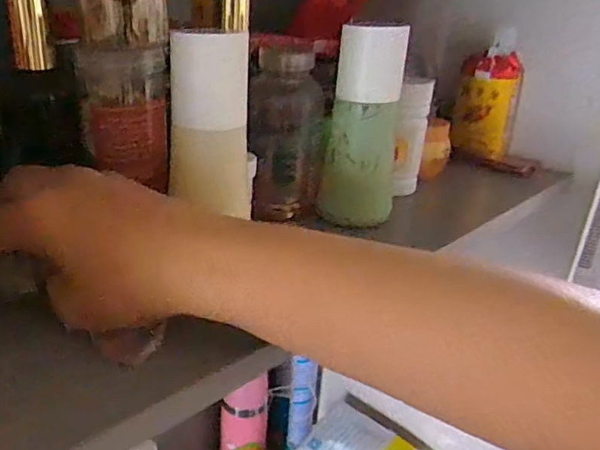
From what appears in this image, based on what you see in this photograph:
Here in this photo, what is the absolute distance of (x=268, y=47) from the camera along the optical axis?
1.211ft

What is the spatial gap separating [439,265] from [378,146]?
14.2 cm

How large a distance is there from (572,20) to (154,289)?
45.4 cm

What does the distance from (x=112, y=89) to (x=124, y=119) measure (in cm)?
2.0

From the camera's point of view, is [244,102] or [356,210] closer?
[244,102]

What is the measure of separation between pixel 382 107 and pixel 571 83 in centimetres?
24.6

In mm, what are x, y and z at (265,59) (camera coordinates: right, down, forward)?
(-25, -113, 370)

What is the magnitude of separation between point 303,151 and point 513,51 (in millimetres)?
289

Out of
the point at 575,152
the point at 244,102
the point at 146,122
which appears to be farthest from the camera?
the point at 575,152

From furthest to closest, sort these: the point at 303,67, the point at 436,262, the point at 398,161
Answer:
1. the point at 398,161
2. the point at 303,67
3. the point at 436,262

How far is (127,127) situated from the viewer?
0.33 m

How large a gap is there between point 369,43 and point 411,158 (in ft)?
0.42

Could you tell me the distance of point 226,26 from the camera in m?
0.39

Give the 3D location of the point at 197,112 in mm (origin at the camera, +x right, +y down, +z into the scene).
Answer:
(-57, -62, 290)

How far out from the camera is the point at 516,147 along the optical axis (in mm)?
602

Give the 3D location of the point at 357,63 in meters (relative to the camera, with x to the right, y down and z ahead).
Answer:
(0.036, -0.107, 0.368)

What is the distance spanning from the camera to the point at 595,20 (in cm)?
49.3

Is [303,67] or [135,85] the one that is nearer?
[135,85]

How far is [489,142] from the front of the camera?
563 mm

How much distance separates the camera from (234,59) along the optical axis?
29.2 cm

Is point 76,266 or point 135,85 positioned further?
point 135,85

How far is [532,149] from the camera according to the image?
58.9 cm

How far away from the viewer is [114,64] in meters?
0.32
